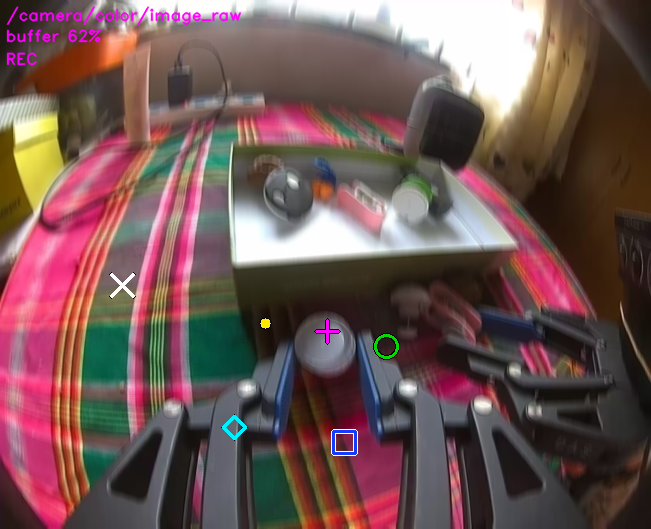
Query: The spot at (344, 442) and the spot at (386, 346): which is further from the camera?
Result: spot at (386, 346)
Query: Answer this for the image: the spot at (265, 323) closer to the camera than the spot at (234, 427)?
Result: No.
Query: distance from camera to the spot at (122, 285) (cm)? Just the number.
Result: 12.4
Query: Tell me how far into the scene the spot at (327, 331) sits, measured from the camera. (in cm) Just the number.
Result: 11.4
